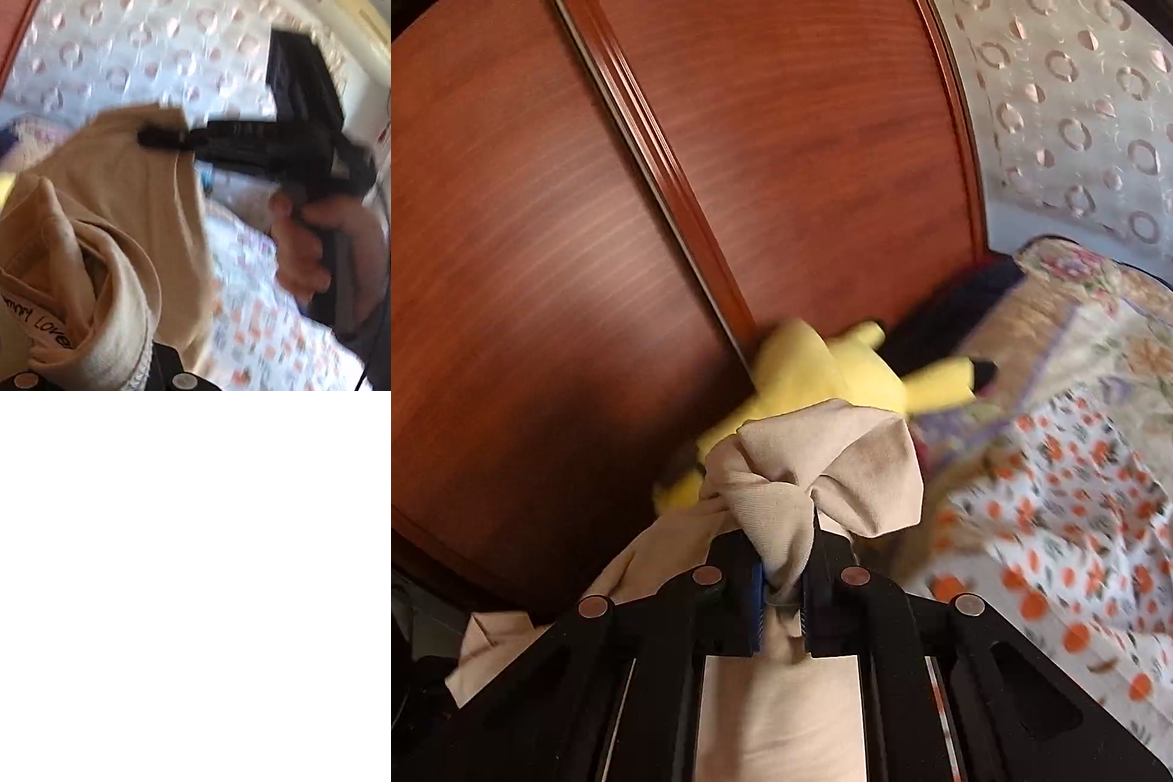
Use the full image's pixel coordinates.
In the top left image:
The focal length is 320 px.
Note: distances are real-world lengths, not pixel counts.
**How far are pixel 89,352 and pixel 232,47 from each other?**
Roughly 208 cm

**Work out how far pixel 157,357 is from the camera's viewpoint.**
Roughly 9 cm

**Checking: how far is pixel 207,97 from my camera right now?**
Roughly 199 cm

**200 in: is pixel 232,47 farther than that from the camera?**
No

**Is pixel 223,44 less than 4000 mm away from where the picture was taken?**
Yes

